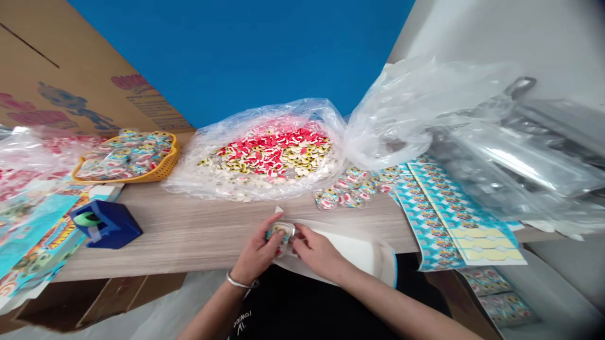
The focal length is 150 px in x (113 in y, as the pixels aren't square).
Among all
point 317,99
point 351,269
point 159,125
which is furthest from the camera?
point 159,125

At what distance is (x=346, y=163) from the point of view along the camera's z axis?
1.423 ft

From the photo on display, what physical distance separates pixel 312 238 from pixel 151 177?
489mm

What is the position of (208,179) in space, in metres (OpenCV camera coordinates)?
(-0.274, 0.042, 0.451)

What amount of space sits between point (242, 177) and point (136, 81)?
1.511ft

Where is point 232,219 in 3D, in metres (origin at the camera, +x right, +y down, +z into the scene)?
(-0.176, 0.179, 0.396)

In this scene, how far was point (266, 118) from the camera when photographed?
441mm

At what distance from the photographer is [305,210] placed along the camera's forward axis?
40.3cm

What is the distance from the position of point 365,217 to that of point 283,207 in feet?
0.73

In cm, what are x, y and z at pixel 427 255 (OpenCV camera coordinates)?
(29.4, 25.8, 33.3)

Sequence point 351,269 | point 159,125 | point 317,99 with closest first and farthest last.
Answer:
point 351,269, point 317,99, point 159,125

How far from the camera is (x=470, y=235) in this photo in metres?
0.35

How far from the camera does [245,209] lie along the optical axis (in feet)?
1.35

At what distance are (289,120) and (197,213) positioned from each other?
450 mm

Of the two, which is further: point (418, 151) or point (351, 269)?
point (418, 151)

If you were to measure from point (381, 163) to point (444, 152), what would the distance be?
206mm

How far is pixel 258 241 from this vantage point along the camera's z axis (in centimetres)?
27.4

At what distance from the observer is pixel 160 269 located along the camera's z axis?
1.070ft

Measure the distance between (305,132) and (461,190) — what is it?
0.51 m

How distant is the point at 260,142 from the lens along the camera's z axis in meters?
0.49

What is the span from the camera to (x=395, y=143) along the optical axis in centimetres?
54.0
